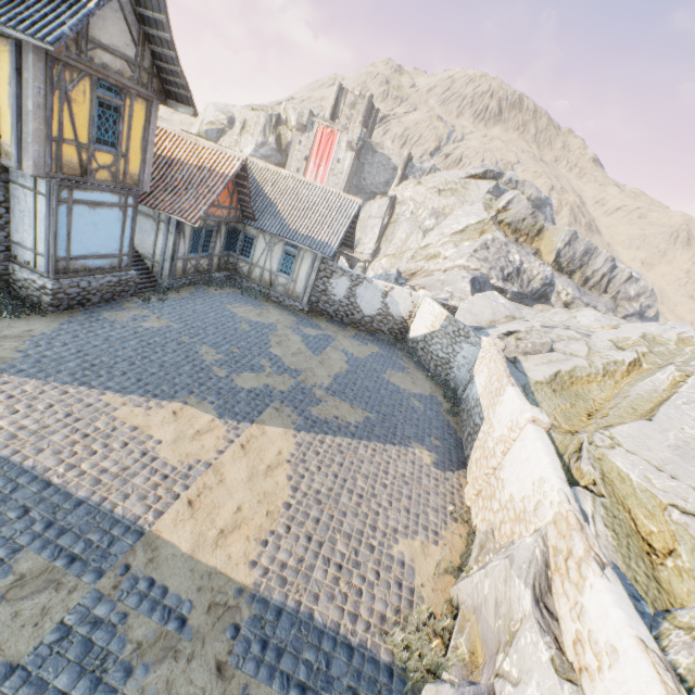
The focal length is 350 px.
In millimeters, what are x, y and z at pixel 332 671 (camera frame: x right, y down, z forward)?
(-223, 4934, 5289)

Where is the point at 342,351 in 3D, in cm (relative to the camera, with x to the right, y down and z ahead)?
(-23, 18, 1634)

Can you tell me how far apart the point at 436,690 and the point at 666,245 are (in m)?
85.4

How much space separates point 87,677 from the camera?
437cm

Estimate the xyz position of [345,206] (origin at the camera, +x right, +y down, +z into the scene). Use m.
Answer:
(-0.09, -7.54, 18.64)

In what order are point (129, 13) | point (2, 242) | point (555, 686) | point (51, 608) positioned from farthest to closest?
point (2, 242) → point (129, 13) → point (51, 608) → point (555, 686)

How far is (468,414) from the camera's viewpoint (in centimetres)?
1349

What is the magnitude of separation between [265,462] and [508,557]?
18.1ft

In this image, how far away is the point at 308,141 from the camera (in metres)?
47.7

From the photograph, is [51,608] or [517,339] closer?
[51,608]

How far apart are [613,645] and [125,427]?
30.6 ft

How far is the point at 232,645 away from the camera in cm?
515

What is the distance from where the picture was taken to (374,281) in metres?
19.0

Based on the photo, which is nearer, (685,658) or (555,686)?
(555,686)

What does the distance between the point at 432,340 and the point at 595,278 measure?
83.9ft

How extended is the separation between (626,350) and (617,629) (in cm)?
1648

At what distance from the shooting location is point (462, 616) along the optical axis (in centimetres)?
642

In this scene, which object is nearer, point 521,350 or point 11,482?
point 11,482

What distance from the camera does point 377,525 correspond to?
8039 millimetres

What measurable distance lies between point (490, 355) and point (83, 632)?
13683 millimetres

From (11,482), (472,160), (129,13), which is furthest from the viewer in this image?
(472,160)

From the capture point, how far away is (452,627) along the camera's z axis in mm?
6488

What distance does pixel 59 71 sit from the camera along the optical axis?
8.84m
